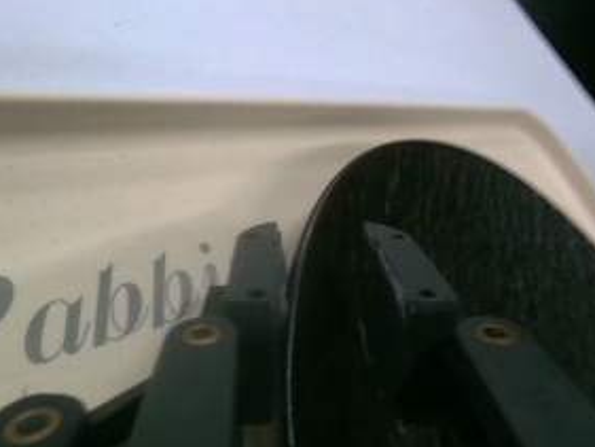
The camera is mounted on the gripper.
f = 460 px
Prompt: Compute the depth of the tray at (41, 191) in camera coordinates. I need it in millimetres.
Response: 103 millimetres.

Prompt: Depth of the point at (233, 170) from the viewer (millimetres)?
Response: 141 millimetres.

Prompt: Taking depth into account, what's the distance between the point at (49, 85) and the tray at (41, 191) (millimetres)?
Response: 38 millimetres.

Prompt: Is the point at (104, 164) at a shallower depth than the point at (329, 365)?
Response: Nope.

Prompt: Which object lies further away from the lens, the point at (94, 416) or the point at (176, 240)?
Response: The point at (176, 240).

